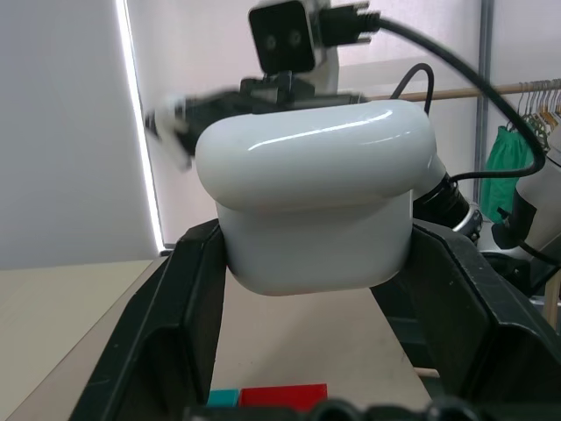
The photo places the case at (315, 202) at a depth of 7.9 cm.
Of pixel (503, 14) and pixel (482, 300), the shallower in depth is pixel (482, 300).
Measured point to point, pixel (81, 331) and the case at (315, 202) are 49.5 cm apart.
The distance from the camera to pixel (344, 253) is 8.8 cm.
Of pixel (337, 118) and pixel (306, 45), the one farther from the camera is pixel (306, 45).
